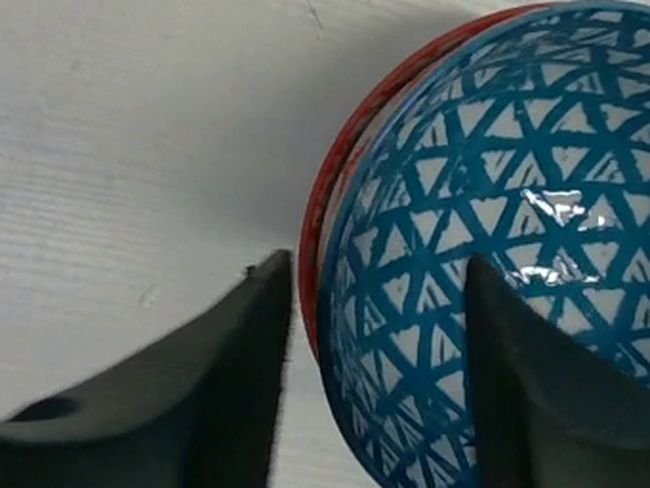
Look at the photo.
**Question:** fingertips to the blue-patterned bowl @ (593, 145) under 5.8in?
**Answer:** Yes

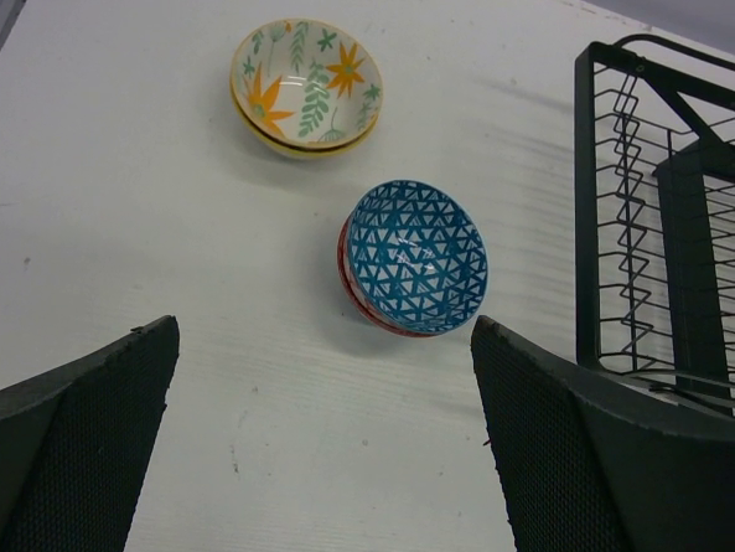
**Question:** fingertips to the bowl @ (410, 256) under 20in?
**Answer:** Yes

